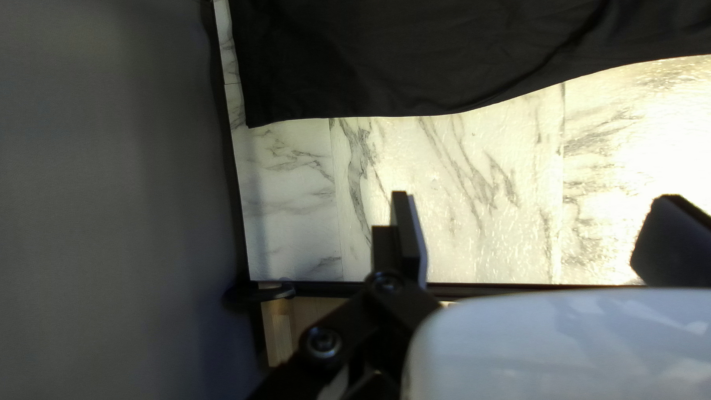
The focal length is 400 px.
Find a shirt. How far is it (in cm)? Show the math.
Position in the image: (444, 59)
Endpoints: (239, 63), (630, 63)
Size in pixels = 630 - 239 = 391 px
True size ≈ 50.5 cm
Distance = focal length · true size / size in pixels = 400 · 50.5 / 391 = 51.7 cm
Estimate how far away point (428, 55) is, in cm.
52.1
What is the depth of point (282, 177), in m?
0.602
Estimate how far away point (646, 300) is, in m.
0.076
